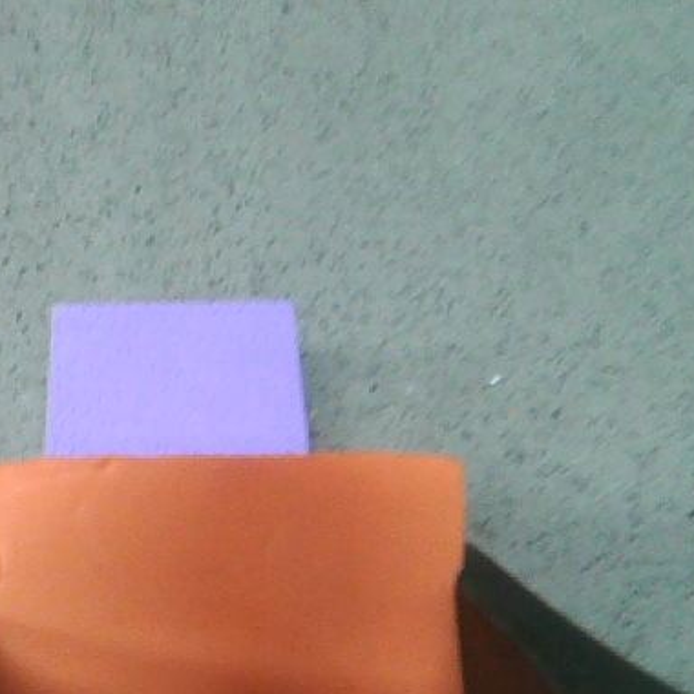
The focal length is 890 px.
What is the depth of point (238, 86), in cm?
34.0
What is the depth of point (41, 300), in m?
0.29
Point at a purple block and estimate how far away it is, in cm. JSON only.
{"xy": [148, 377], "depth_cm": 21.2}
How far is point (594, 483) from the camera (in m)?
0.27
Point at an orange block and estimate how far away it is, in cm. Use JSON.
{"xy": [218, 683], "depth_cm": 9.8}
